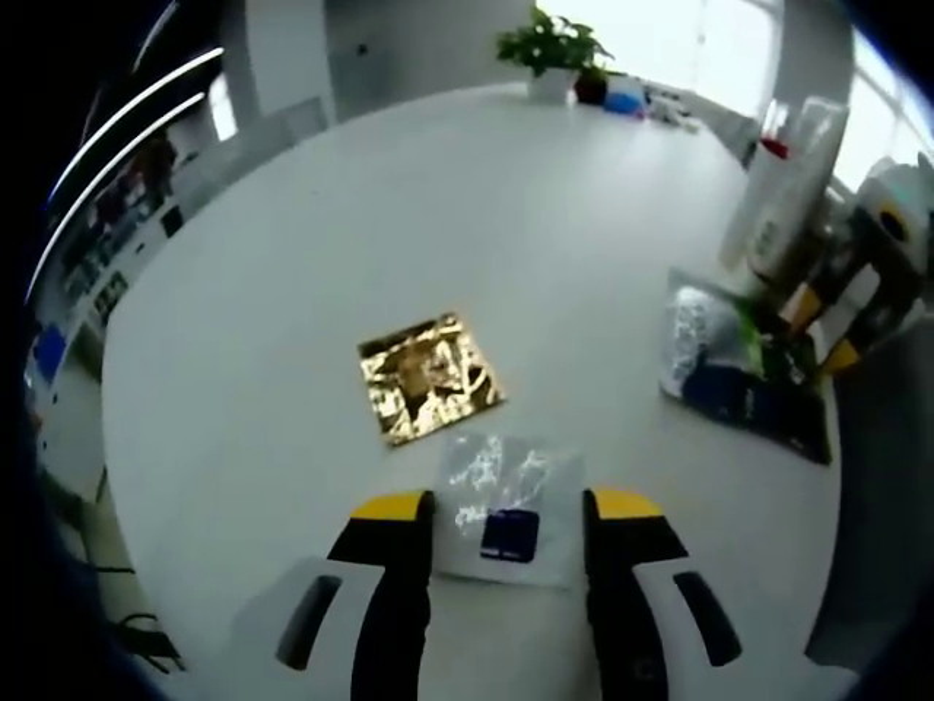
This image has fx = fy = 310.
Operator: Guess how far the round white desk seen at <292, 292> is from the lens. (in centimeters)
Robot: 20.0 centimeters
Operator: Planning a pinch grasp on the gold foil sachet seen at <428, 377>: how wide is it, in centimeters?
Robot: 6.3 centimeters
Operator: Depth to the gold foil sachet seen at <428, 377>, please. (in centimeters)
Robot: 15.6 centimeters
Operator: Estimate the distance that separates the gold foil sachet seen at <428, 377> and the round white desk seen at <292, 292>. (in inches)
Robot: 5.7 inches
